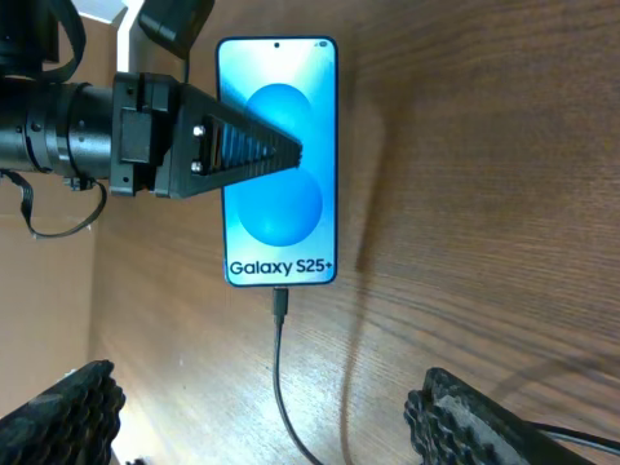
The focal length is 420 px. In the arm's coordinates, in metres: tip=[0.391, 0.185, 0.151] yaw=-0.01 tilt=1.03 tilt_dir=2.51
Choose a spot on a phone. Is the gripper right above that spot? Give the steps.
Phone: pixel (275, 70)
Spot straight below the gripper: (555, 328)
Offset right in the picture ≈ -0.120 m
Offset up in the picture ≈ 0.149 m
Picture right, in the arm's axes = (cos(yaw), sin(yaw)) = (cos(-0.01), sin(-0.01)) = (1.000, -0.010)
Picture up, in the arm's axes = (-sin(yaw), cos(yaw)) = (0.010, 1.000)
Move = offset right × picture right + offset up × picture up = -0.120 × (1.000, -0.010) + 0.149 × (0.010, 1.000) = (-0.119, 0.150) m
Target = tip + move = (0.391, 0.185) + (-0.119, 0.150) = (0.272, 0.335) m
Length of the move = √((-0.119)² + 0.150²) = 0.191 m
Lined up (within 0.02 m)? 0.191 ≥ 0.02, so no
